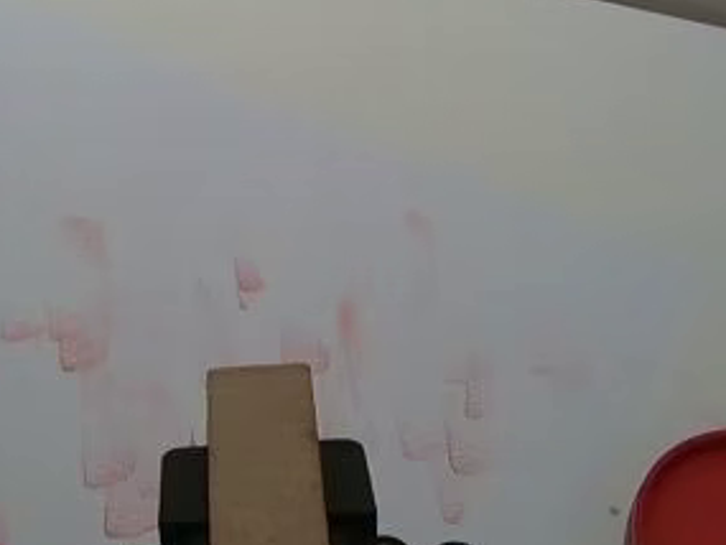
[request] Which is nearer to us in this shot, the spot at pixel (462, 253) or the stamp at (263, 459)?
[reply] The stamp at (263, 459).
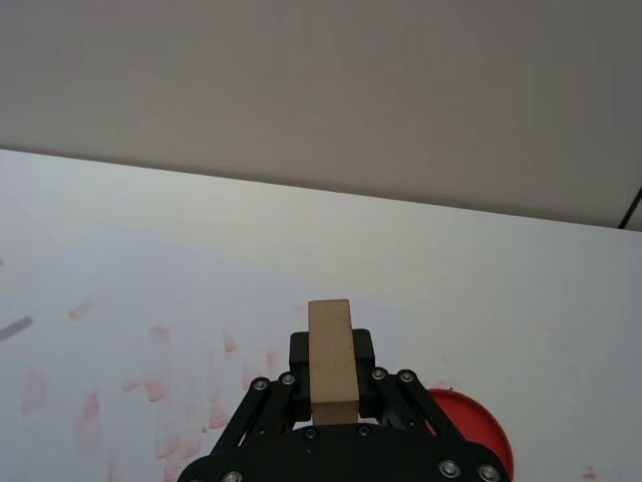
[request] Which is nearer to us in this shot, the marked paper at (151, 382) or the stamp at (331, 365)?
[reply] The stamp.
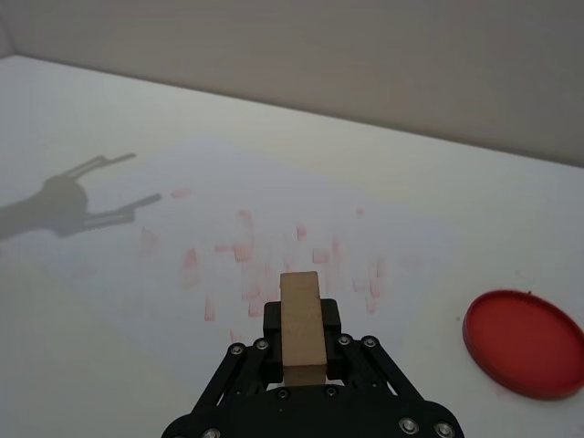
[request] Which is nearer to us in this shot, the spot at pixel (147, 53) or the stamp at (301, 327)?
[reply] The stamp at (301, 327).
